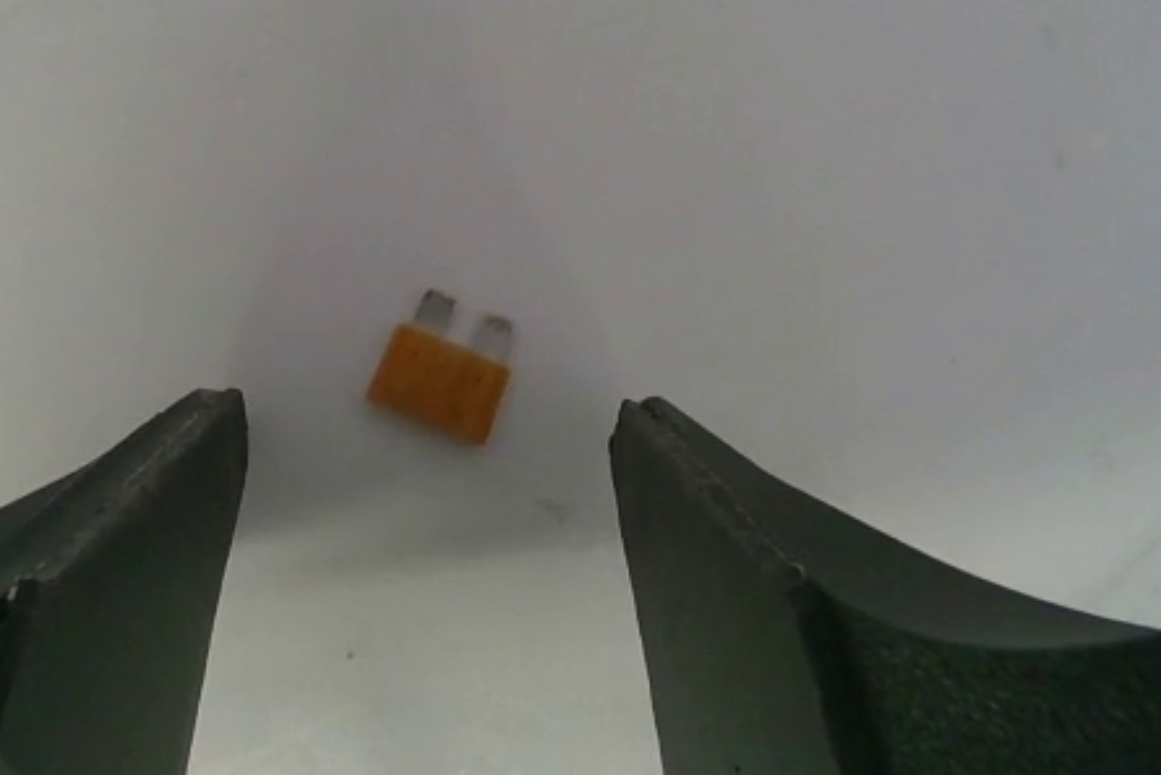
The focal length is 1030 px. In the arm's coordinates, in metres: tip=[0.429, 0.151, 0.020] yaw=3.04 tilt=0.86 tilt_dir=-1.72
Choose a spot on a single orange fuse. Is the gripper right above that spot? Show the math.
Single orange fuse: at (439, 374)
Going straight down, the gripper lands at: (408, 414)
Error right in the picture ≈ 0.004 m
Error up in the picture ≈ 0.005 m
Picture right, in the arm's axes = (cos(yaw), sin(yaw)) = (cos(3.04), sin(3.04)) = (-0.995, 0.101)
Picture up, in the arm's axes = (-sin(yaw), cos(yaw)) = (-0.101, -0.995)
Move = error right * picture right + error up * picture up = 0.004 * (-0.995, 0.101) + 0.005 * (-0.101, -0.995) = (-0.004, -0.005) m
New position = tip + move = (0.429, 0.151) + (-0.004, -0.005) = (0.425, 0.146) m
Distance to move = sqrt((-0.004)^2 + (-0.005)^2) = 0.006 m
Lined up (within 0.02 m)? 0.006 < 0.02, so yes
